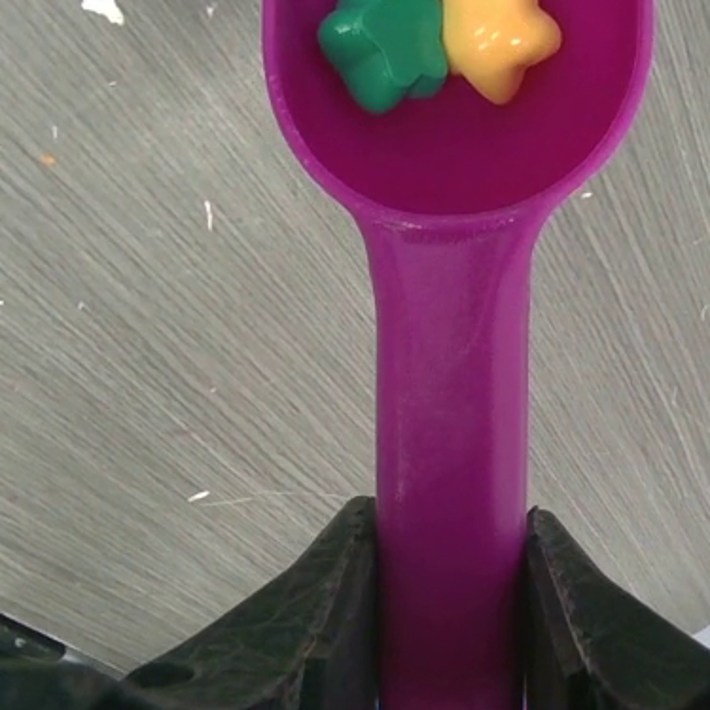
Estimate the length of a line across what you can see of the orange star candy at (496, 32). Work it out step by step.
True size ≈ 1.7 cm
Opposite edges: (446, 44), (551, 20)
Size in pixels = √((551 - 446)² + (44 - 20)²) = 108 px
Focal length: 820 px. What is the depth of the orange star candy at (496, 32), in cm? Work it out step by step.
Depth = focal length · true size / size in pixels = 820 · 1.7 / 108 = 12.9 cm
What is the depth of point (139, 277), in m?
0.266
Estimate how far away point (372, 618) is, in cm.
11.1
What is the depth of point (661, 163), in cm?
31.2
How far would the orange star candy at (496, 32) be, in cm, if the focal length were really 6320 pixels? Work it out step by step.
Depth = focal length · true size / size in pixels = 6320 · 1.7 / 108 = 99.5 cm
